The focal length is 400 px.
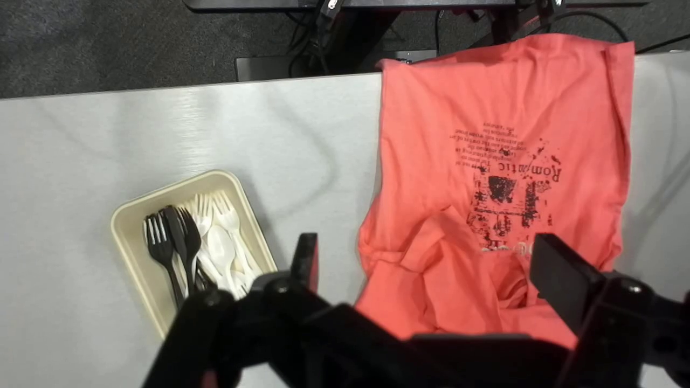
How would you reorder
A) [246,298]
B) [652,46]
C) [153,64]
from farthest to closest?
1. [652,46]
2. [153,64]
3. [246,298]

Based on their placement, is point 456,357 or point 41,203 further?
point 41,203

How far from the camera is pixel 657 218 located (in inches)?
23.92

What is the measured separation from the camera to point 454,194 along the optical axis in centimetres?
54.6

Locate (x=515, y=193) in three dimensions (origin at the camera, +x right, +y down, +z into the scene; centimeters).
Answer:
(24.1, -0.3, 56.3)

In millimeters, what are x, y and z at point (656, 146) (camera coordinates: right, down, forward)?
(468, -74, 596)

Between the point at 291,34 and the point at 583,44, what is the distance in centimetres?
92.5

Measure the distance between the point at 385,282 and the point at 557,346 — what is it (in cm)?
45.4

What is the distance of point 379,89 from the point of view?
0.53 meters

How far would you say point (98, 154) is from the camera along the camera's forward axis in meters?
0.48

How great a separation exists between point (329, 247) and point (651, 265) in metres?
0.50

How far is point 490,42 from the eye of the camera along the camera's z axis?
0.59m

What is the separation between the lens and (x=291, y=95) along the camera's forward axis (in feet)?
1.67

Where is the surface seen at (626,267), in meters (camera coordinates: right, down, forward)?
(0.428, 0.111, 0.605)

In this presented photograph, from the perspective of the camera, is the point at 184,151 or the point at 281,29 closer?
the point at 184,151

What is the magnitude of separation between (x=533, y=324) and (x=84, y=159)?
64.0 cm

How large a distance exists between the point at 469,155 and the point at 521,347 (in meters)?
0.48

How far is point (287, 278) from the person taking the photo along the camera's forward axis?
0.392 ft

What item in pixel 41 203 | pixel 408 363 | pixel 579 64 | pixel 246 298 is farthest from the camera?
pixel 579 64

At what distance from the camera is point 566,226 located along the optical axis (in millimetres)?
581

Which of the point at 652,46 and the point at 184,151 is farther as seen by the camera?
the point at 652,46

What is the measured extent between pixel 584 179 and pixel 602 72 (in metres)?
0.16

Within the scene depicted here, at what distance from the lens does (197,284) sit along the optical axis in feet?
1.67
